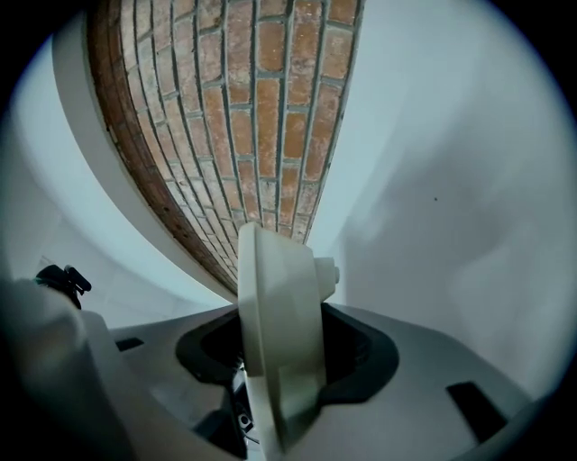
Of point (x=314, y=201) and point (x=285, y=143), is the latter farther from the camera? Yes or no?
No.

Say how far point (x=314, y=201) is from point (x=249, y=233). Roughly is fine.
0.34m.

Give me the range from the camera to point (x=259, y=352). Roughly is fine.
0.06m.

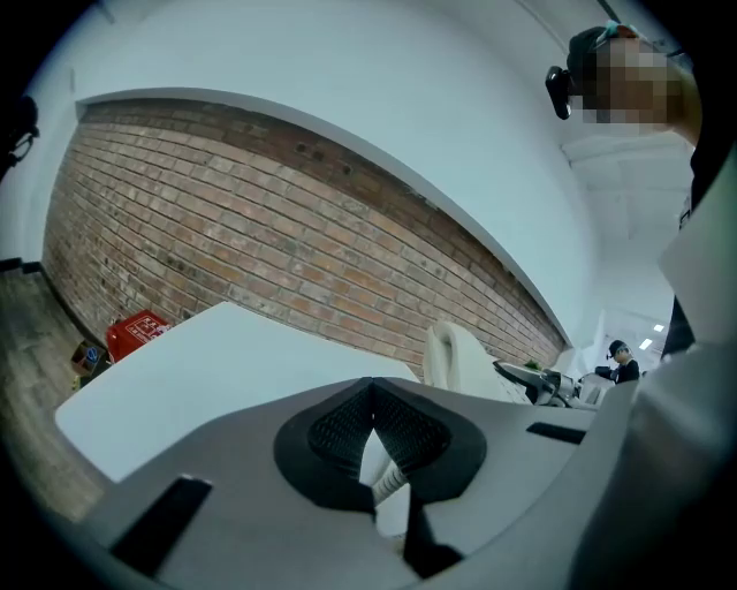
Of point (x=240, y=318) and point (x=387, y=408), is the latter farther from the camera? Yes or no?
No.

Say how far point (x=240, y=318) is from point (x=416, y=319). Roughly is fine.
0.68m.

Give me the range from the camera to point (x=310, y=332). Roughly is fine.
0.63m.

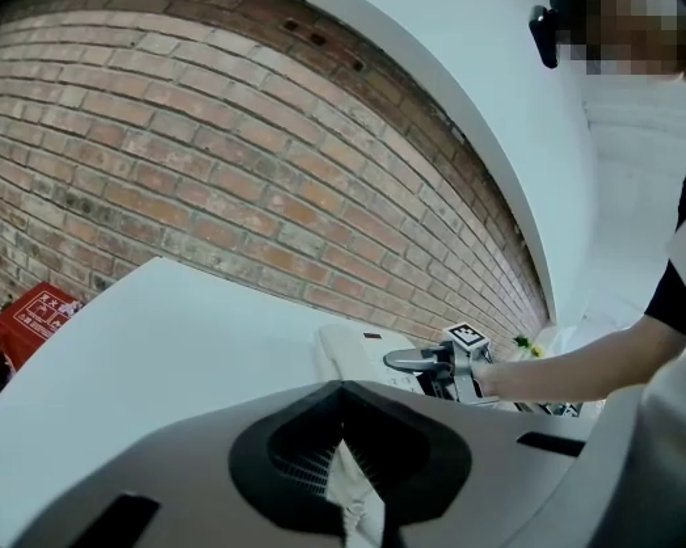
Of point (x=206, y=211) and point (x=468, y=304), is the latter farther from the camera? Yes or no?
Yes.

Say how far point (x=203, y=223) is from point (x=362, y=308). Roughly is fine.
0.48m.

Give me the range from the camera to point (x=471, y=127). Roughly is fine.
0.43m.

